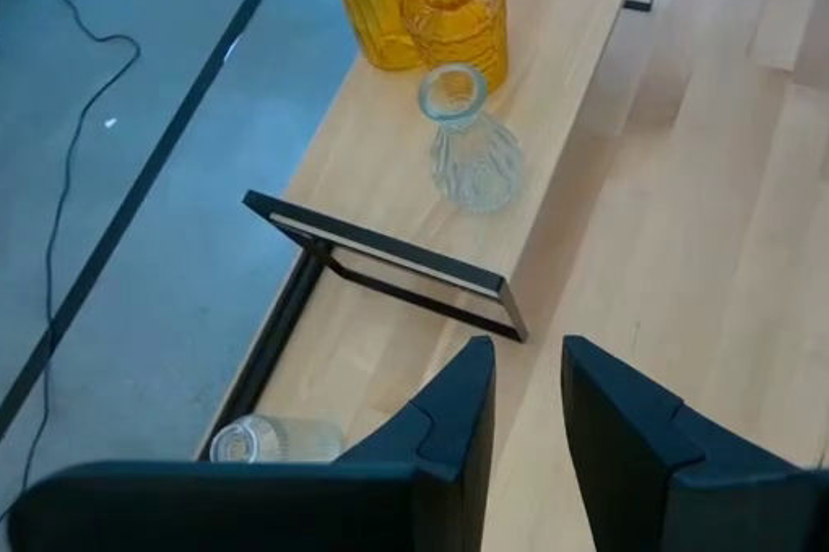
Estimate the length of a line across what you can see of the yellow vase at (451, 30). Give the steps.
Physical size ≈ 6.8 cm
Endpoints: (408, 30), (506, 30)
Size in pixels = 506 - 408 = 98 px
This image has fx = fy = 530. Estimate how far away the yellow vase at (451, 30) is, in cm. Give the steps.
Distance from the camera = focal length * physical size / size in pixels = 530 * 6.8 / 98 = 36.8 cm
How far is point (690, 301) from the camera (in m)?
0.474
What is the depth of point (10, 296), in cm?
164.3
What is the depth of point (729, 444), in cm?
6.3
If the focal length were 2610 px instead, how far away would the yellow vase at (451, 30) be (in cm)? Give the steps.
Distance from the camera = focal length * physical size / size in pixels = 2610 * 6.8 / 98 = 181.1 cm
